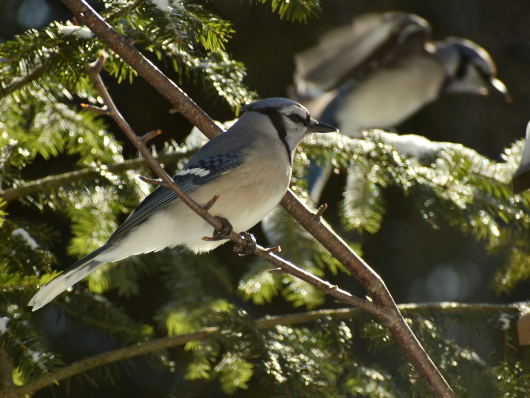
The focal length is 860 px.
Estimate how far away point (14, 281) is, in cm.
57.1
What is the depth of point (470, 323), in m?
0.668
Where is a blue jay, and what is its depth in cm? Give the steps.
Pixel: (202, 178)
Endpoints: (34, 308), (314, 119)
Size in the image = √((314 − 34)² + (308 − 119)²) = 338 px
Real size ≈ 25.0 cm
Depth = focal length × real size / size in the image = 860 × 25.0 / 338 = 63.6 cm
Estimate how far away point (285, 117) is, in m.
0.677
